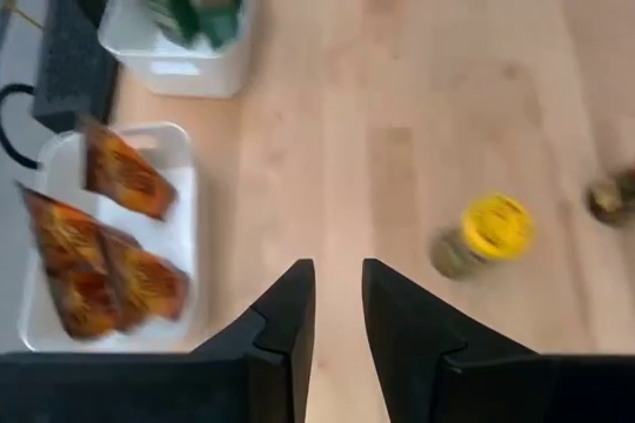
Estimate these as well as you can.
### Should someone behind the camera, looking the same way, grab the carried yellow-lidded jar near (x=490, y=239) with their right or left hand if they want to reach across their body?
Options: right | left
left

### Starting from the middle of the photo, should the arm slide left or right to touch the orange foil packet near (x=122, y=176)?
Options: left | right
left

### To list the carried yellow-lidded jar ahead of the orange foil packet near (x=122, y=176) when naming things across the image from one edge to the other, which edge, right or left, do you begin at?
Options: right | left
right

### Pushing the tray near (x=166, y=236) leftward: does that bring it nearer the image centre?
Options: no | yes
no

